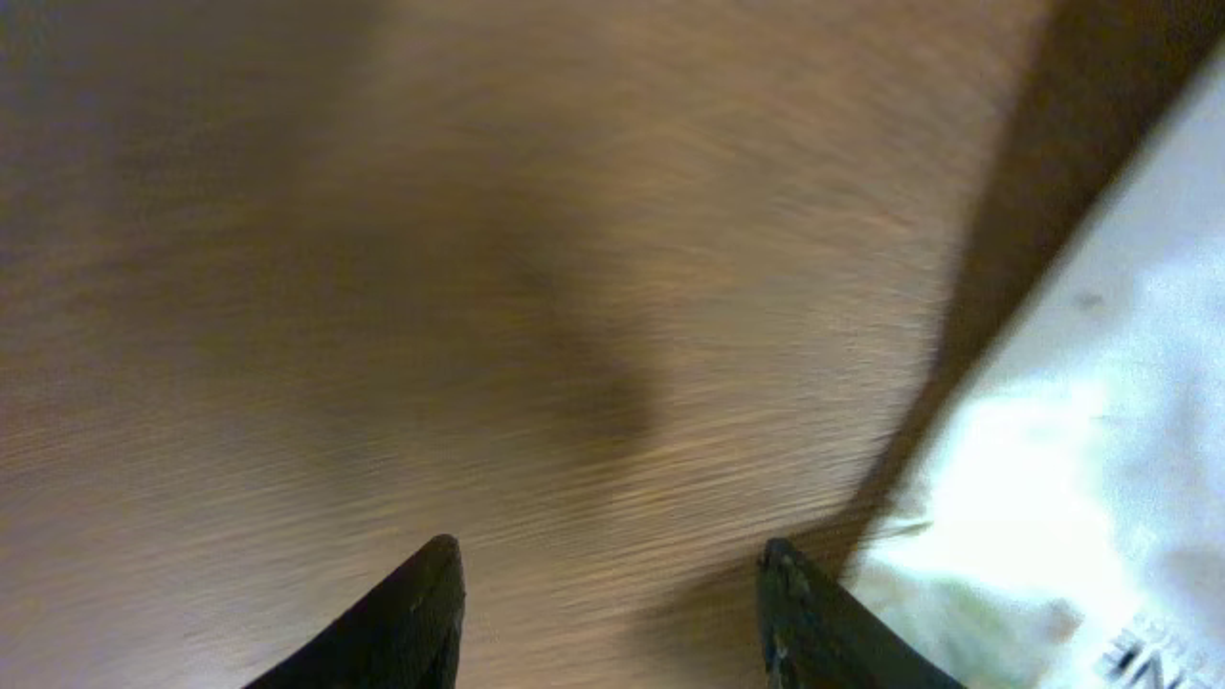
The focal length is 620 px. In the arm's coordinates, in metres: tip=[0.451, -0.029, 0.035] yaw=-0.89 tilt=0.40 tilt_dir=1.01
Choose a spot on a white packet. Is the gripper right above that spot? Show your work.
White packet: pixel (1091, 479)
Spot straight below the gripper: (634, 487)
Gap right in the image ≈ 0.091 m
Gap up in the image ≈ 0.006 m
Image right, in the arm's axes = (cos(yaw), sin(yaw)) = (cos(-0.89), sin(-0.89)) = (0.629, -0.777)
Image up, in the arm's axes = (-sin(yaw), cos(yaw)) = (0.777, 0.629)
Move = gap right × image right + gap up × image up = 0.091 × (0.629, -0.777) + 0.006 × (0.777, 0.629) = (0.062, -0.067) m
Goal = tip + move = (0.451, -0.029) + (0.062, -0.067) = (0.513, -0.096) m
Length of the move = √(0.062² + (-0.067)²) = 0.091 m
Lined up (within 0.02 m)? 0.091 ≥ 0.02, so no
